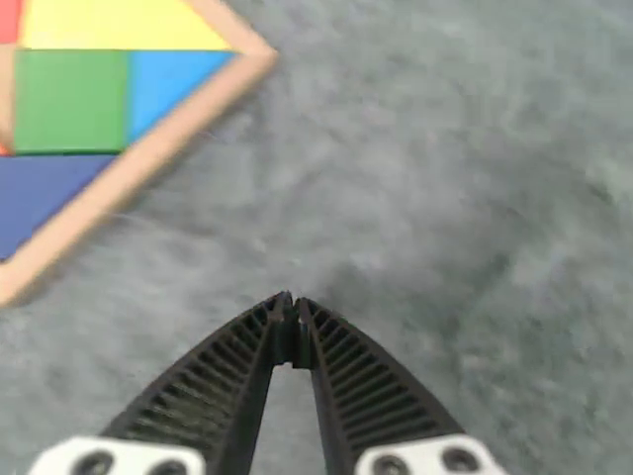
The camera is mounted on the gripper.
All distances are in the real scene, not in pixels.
So how far is the spot at (285, 445) from the spot at (493, 318)? Tell me briefly.
Answer: Approximately 8.1 cm.
Report the depth value at the spot at (466, 269). Answer in a sentence.
Answer: It's about 15.6 cm away.
How far is the spot at (335, 413) located from the spot at (357, 280)? Answer in a sentence.
Answer: I'd say 7.0 cm.
Let me know the depth of the spot at (285, 445). Answer in a sentence.
Answer: It's about 14.3 cm away.
From where this photo was taken, how far away is the spot at (493, 318)? Answer in a sentence.
Answer: Its depth is about 15.3 cm.
